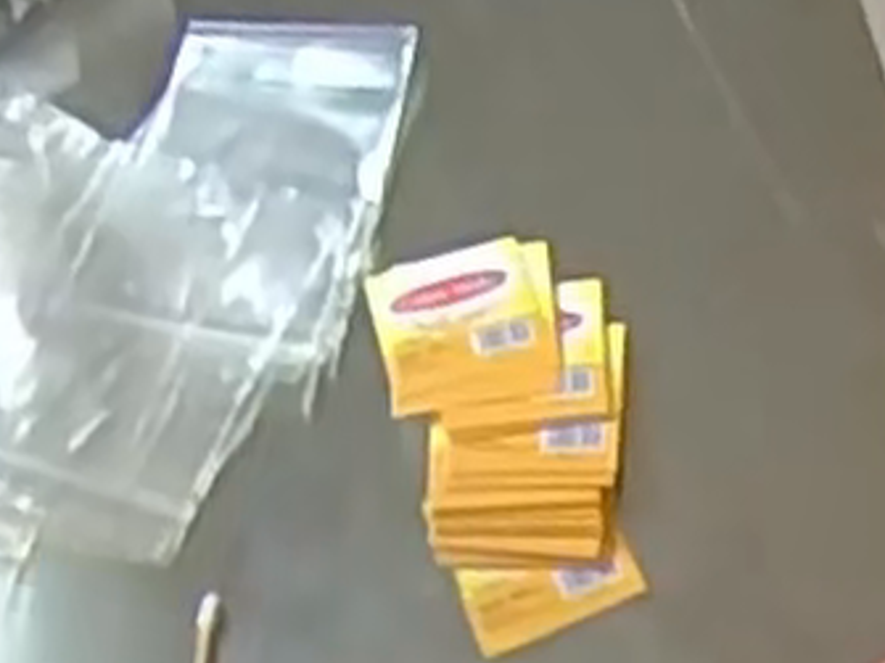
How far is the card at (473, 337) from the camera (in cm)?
51.0
